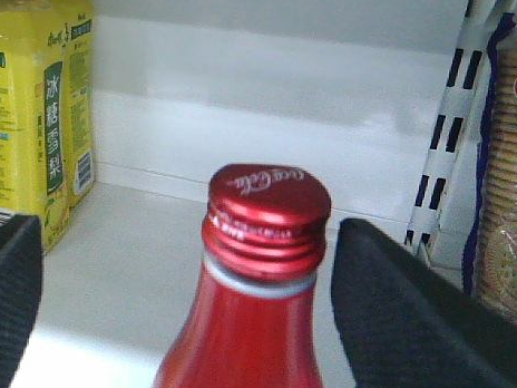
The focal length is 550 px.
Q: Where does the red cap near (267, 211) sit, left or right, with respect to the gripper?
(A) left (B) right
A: (B)
